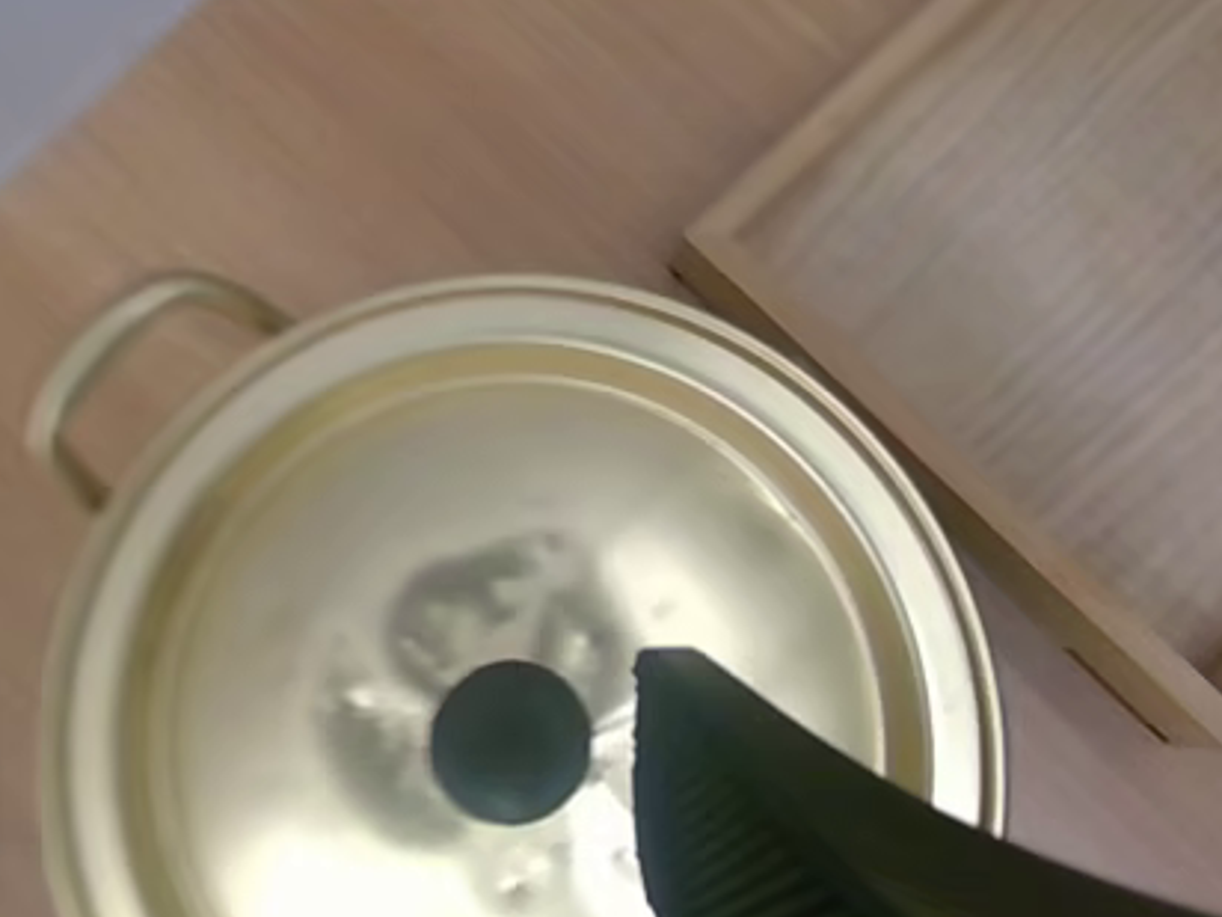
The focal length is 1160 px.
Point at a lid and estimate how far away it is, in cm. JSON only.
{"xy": [366, 532], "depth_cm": 22.4}
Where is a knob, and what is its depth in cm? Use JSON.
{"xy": [511, 740], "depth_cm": 18.2}
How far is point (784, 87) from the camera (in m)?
0.303
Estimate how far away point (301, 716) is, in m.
0.216
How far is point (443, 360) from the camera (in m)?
0.226
